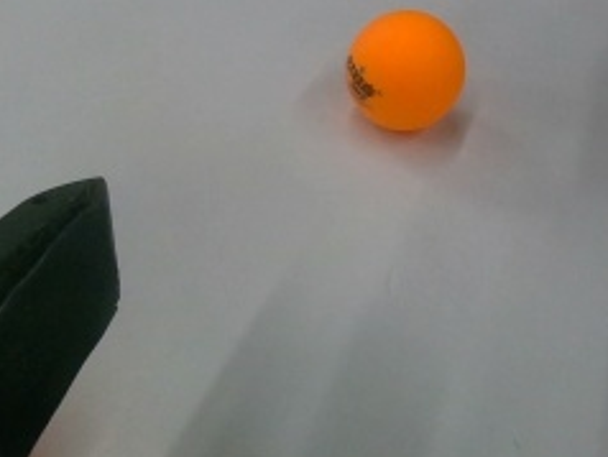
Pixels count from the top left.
Q: Would the orange ball located at <404, 62> go between two walls 0.02 m apart? Reply YES or NO.
A: NO
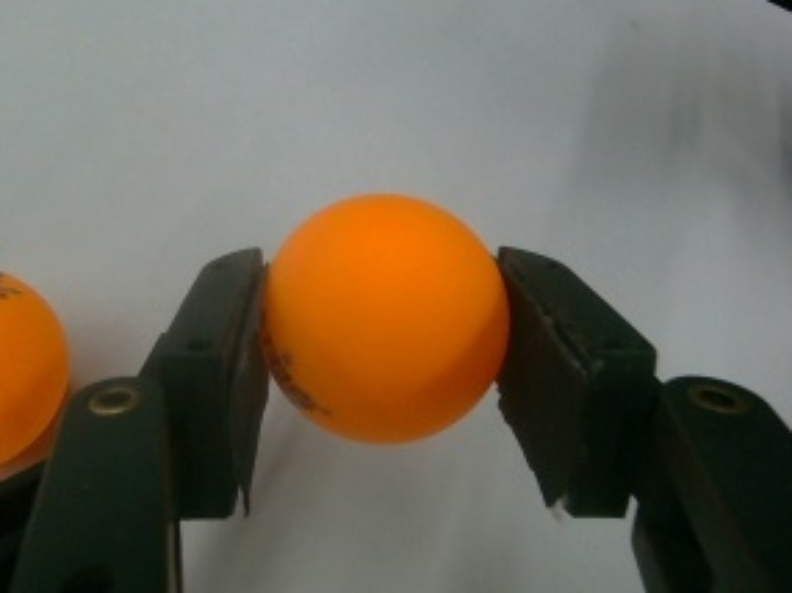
Q: Would the orange ping-pong ball located at <383, 339> go between two walls 0.05 m apart? Reply YES or NO.
A: YES
